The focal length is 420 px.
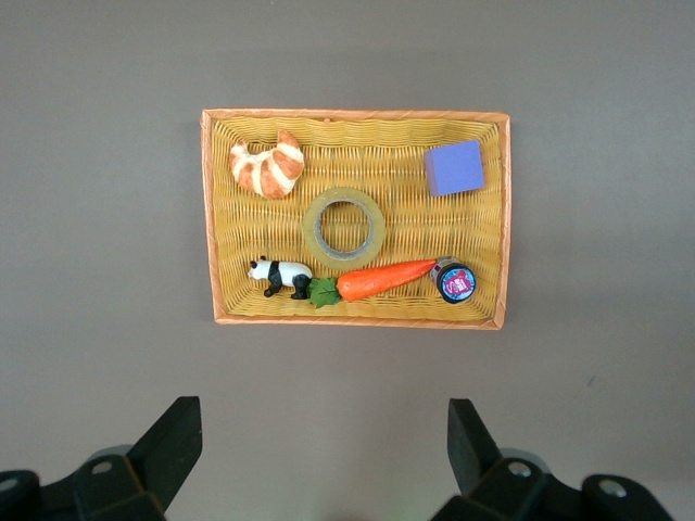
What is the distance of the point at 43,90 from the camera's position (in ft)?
1.95

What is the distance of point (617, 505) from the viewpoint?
0.09 meters

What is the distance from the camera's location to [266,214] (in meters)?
0.61

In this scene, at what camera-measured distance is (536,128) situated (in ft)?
1.93

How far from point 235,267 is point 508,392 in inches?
17.88

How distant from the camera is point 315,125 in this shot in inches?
21.78

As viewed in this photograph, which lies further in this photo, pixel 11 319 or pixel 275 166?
pixel 11 319

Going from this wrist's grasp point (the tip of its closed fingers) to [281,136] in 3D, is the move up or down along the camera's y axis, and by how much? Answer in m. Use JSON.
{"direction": "up", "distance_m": 0.234}

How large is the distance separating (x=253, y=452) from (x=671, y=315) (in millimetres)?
674

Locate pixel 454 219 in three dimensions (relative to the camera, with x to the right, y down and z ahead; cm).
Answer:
(14.8, -6.5, 60.3)

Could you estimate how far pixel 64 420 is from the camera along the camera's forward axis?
2.191 feet

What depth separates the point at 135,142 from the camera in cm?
60.3

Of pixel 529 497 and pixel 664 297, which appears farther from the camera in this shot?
pixel 664 297

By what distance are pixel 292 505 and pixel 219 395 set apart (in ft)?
0.72

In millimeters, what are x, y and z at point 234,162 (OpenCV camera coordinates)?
(-158, -139, 567)

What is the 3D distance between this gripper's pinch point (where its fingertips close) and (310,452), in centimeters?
55.8

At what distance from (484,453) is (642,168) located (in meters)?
0.64

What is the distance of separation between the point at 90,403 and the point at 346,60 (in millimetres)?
653

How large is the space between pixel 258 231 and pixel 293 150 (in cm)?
13.2

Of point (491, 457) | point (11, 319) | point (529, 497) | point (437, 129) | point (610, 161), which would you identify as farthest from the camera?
point (11, 319)

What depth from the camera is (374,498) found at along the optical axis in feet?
2.22

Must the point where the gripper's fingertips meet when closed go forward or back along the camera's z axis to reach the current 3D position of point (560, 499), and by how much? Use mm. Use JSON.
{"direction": "back", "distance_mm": 64}

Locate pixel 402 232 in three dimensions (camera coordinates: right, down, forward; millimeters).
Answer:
(74, -47, 611)

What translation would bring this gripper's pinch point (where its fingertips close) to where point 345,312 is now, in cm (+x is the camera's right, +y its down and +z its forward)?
(0.3, 0.3, 42.2)

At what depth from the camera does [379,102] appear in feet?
1.93

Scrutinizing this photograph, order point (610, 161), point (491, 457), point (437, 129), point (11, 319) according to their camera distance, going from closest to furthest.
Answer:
point (491, 457) → point (437, 129) → point (610, 161) → point (11, 319)

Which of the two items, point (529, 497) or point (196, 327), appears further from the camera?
point (196, 327)
